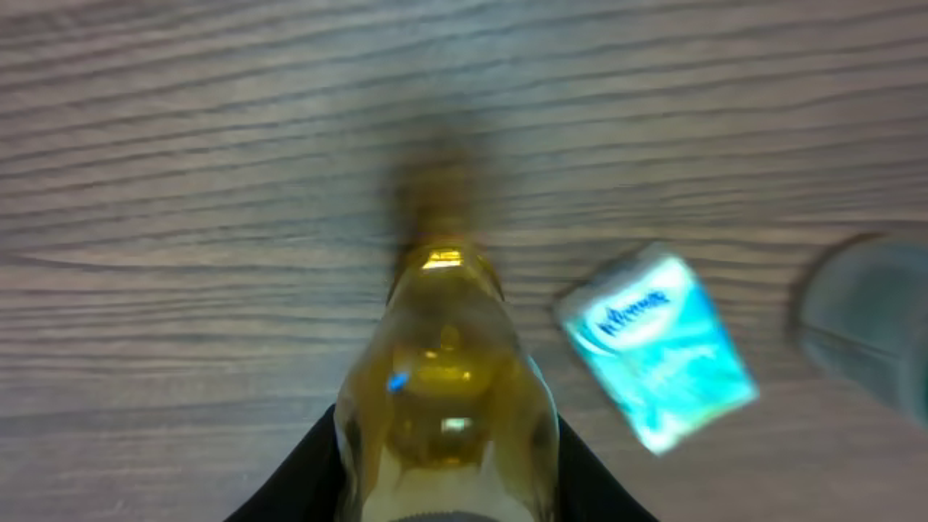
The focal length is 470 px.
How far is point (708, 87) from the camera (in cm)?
18.6
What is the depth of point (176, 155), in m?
0.181
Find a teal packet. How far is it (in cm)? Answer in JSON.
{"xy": [640, 319], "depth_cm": 18.1}
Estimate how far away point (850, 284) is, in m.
0.187
